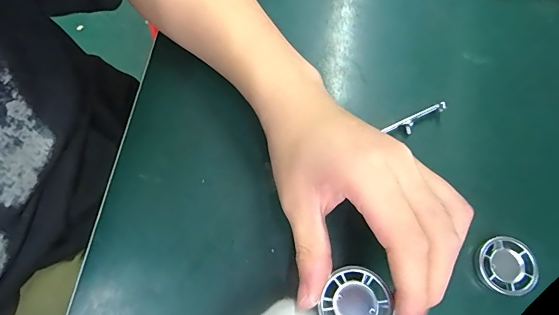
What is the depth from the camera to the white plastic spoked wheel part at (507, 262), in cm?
26.9
